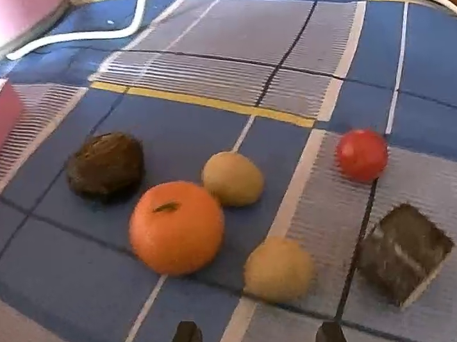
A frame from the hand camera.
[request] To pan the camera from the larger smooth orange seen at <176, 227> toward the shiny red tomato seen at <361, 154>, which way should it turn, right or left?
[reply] right
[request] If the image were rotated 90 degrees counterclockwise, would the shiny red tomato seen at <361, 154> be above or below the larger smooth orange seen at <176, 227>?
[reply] above
